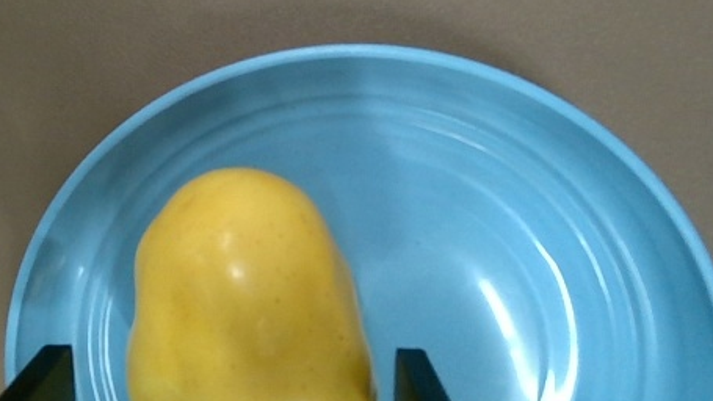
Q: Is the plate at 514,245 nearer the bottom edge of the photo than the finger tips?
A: no
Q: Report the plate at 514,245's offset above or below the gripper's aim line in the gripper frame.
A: up by 1.2 in
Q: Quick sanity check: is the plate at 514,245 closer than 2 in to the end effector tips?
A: no
